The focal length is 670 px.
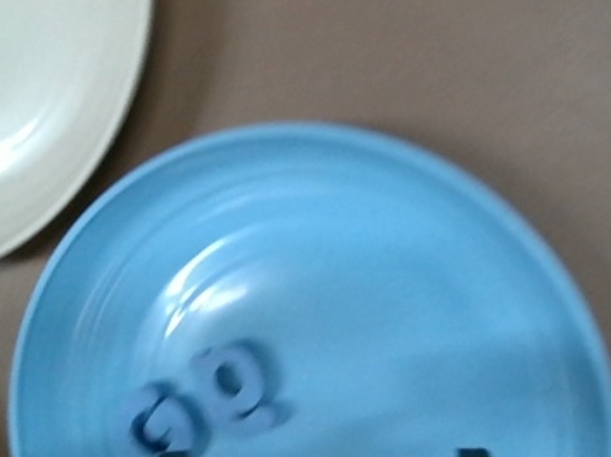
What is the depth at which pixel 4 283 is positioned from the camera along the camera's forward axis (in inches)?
10.41

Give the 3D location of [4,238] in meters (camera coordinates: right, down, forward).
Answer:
(-0.103, 0.004, 0.240)

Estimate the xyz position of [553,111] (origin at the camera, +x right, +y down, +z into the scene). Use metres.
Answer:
(0.080, -0.038, 0.209)

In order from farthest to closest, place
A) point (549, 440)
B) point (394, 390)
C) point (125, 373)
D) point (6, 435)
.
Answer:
point (6, 435) → point (125, 373) → point (394, 390) → point (549, 440)

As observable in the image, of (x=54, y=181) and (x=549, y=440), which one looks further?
(x=54, y=181)

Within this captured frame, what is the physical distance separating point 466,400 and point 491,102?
0.098 metres

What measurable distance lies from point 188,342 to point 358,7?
0.424 ft

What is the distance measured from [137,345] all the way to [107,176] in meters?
0.062

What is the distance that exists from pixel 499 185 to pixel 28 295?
17.9cm

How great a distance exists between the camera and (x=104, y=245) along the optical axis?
231 millimetres

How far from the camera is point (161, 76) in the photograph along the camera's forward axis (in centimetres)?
24.3

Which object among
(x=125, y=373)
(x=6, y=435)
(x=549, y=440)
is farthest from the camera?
(x=6, y=435)

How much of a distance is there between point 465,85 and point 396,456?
0.414 feet

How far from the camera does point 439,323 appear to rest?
0.216 metres

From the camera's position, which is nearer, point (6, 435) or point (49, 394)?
point (49, 394)

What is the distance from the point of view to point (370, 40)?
0.730 feet

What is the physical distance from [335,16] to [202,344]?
122 mm

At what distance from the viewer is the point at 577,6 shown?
0.671 feet

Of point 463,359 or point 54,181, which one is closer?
point 463,359

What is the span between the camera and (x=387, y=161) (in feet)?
0.666

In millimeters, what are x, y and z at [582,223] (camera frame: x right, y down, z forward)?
(90, -2, 208)

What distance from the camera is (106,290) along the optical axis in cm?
23.8

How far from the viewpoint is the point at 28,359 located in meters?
0.236
